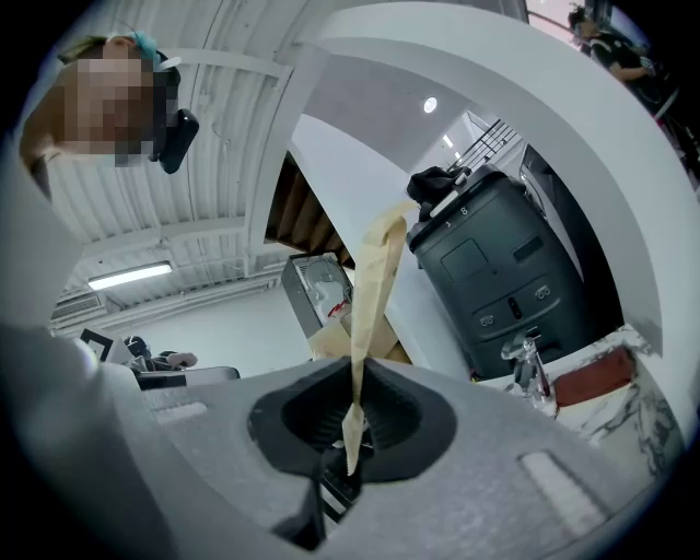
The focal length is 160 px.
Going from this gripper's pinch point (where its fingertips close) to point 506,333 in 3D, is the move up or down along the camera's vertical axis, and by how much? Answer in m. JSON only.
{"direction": "down", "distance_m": 0.166}

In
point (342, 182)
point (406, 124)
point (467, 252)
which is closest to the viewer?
point (467, 252)

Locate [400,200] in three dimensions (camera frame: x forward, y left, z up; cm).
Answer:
(168.5, -49.0, 81.9)

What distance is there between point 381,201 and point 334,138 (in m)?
1.35

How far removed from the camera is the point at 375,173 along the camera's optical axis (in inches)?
70.05

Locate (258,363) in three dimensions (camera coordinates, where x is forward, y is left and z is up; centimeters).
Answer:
(230.8, 159.1, -144.2)

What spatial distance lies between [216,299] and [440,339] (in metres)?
3.26

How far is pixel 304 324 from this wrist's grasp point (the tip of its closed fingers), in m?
1.73

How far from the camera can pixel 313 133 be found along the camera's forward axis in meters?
1.51

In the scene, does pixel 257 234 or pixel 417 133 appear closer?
pixel 257 234

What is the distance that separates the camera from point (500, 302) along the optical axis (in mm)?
498

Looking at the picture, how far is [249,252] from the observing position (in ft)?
6.99

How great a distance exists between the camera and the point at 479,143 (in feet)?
11.69

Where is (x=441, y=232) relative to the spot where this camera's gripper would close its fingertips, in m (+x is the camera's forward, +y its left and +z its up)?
(0.518, -0.357, 0.231)

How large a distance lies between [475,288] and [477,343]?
0.827ft

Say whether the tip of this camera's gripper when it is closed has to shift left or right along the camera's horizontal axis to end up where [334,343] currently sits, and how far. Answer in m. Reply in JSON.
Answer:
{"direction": "left", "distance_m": 0.105}

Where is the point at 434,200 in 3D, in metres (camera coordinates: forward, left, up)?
(0.658, -0.349, 0.333)

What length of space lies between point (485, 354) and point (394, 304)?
467 millimetres

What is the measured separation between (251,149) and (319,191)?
1031 mm

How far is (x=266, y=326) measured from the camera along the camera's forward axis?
8.863 feet

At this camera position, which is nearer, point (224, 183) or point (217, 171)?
point (217, 171)

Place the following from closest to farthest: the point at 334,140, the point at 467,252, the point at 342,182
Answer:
the point at 467,252 → the point at 342,182 → the point at 334,140

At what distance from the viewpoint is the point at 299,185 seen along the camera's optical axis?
66.12 inches

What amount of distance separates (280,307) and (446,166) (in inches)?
247.18

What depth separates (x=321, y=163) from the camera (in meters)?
1.14

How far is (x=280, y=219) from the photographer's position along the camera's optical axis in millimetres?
2035

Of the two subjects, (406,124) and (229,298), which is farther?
(406,124)
